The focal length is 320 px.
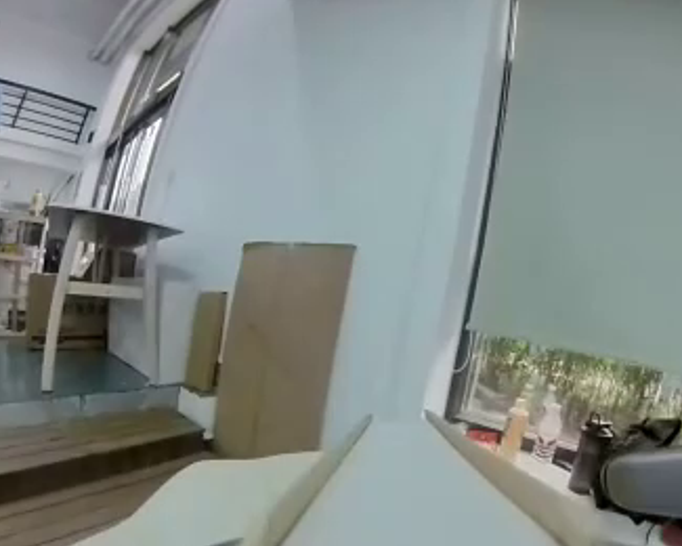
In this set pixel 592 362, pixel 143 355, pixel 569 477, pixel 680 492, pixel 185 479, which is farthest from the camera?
pixel 143 355

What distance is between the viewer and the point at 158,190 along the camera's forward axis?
7.696 ft

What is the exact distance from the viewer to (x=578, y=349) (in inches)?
31.37

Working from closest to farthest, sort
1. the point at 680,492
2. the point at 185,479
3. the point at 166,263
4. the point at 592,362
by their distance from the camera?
the point at 680,492 < the point at 185,479 < the point at 592,362 < the point at 166,263

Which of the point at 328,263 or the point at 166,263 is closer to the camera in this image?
the point at 328,263

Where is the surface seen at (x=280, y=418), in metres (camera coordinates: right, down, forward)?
(-0.252, 0.543, 1.138)

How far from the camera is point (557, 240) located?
0.93m

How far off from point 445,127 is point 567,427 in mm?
1134

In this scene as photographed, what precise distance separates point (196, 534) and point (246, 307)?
3.474 feet

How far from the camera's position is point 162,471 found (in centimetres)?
101.2

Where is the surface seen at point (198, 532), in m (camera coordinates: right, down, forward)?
(-0.248, 0.378, 0.378)

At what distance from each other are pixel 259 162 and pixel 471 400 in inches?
56.91

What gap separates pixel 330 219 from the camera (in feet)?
4.05

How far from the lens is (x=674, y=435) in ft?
1.53

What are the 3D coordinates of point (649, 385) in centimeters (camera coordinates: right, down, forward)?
(103.4, 30.8, 71.2)

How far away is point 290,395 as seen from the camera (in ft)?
3.72

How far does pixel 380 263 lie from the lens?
105.5cm

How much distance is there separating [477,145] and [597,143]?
0.44 m

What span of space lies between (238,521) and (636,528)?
95.4cm

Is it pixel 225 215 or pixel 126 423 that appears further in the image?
pixel 225 215

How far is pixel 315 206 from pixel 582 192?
3.161ft

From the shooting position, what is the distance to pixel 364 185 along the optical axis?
1.18 m
